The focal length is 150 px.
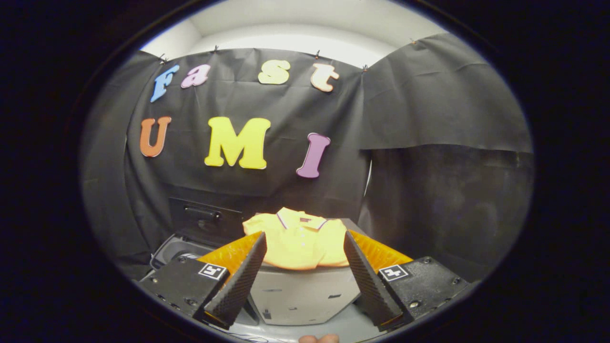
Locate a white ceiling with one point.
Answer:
(295, 28)

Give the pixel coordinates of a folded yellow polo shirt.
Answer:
[298, 237]

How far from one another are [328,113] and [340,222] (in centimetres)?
69.9

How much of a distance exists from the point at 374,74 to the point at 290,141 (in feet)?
2.59

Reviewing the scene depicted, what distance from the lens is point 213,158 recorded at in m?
0.73

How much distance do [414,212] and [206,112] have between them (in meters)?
1.25

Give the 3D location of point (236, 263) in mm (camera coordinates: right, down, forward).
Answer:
(-47, 67, 73)

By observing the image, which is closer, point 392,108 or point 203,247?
point 203,247

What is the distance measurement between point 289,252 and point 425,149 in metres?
0.71

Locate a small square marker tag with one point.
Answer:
(213, 271)

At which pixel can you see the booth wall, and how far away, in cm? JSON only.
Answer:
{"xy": [429, 109], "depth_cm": 45.8}

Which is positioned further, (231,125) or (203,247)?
(231,125)

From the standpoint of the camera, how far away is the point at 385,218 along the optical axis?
745 millimetres

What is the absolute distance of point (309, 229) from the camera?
0.39m

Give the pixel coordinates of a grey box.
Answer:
(305, 295)

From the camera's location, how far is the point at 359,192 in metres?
0.96

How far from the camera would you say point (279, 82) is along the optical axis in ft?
2.39

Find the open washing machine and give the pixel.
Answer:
[179,250]

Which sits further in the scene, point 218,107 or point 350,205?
point 350,205

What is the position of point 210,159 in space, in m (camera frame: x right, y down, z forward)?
(-0.551, -0.084, 0.729)

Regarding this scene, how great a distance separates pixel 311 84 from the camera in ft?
2.55

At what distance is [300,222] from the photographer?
437 mm

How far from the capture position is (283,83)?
2.417ft
